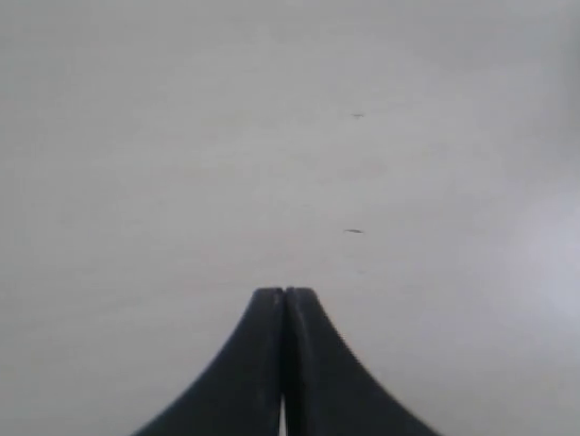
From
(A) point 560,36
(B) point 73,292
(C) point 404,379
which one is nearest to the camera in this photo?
(B) point 73,292

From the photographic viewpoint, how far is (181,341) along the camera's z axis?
1.194 feet

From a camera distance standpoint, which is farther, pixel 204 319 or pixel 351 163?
pixel 351 163

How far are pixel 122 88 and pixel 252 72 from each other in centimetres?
10.9

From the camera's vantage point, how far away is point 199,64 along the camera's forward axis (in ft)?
1.433

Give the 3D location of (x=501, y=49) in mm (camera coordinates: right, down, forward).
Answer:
(213, -170, 524)

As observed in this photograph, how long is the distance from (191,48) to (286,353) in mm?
390

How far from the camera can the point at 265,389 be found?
0.258ft

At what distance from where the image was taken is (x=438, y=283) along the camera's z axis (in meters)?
0.424

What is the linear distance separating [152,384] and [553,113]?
1.435ft

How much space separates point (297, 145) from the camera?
1.425ft

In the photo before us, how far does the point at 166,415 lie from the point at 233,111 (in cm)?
37.8

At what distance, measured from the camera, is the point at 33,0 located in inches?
16.59

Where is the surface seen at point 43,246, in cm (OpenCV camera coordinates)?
(-17.0, 1.9, 36.1)

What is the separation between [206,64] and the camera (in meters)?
0.439

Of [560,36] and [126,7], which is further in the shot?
[560,36]

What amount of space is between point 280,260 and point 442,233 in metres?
0.141

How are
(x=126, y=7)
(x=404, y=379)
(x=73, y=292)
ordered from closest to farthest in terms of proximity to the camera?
(x=73, y=292) < (x=404, y=379) < (x=126, y=7)

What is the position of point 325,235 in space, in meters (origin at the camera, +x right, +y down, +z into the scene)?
(0.028, 0.014, 0.414)

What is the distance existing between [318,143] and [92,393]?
0.250 meters

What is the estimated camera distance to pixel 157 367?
1.166 ft

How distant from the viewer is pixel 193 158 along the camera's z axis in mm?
409
